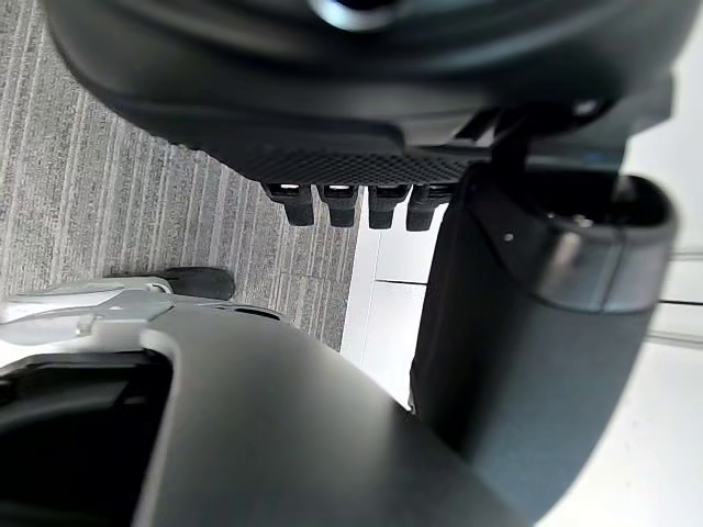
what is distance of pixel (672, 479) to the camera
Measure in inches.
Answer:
About 9.2 inches from the camera.
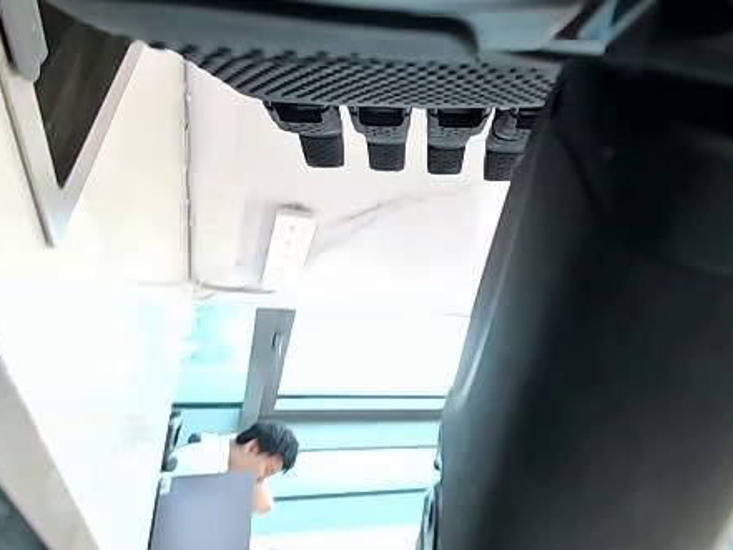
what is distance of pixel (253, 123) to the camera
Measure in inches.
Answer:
About 31.3 inches from the camera.
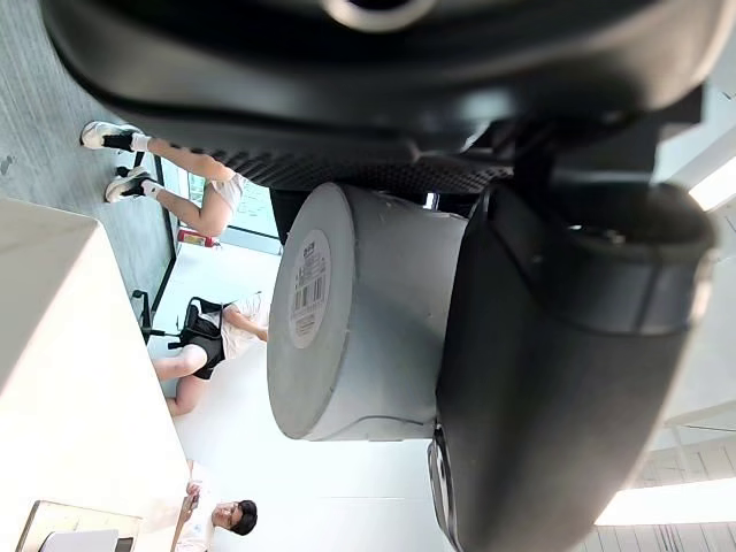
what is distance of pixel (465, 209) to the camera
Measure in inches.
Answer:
About 4.2 inches from the camera.
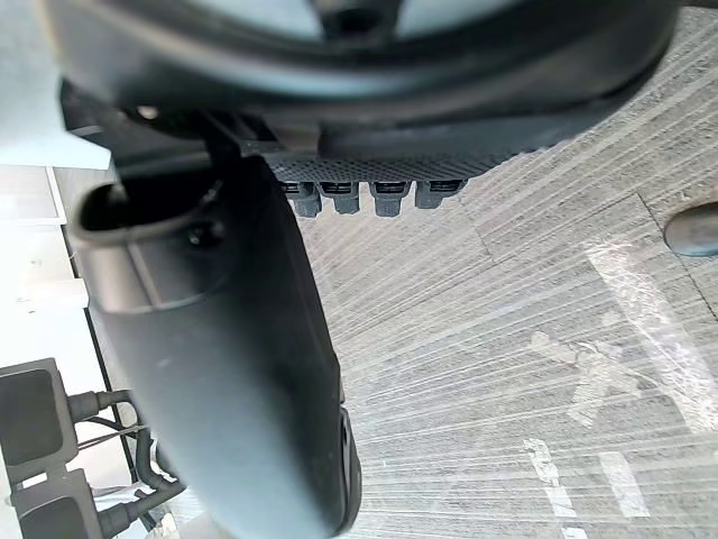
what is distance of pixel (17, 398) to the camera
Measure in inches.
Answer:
About 31.3 inches from the camera.
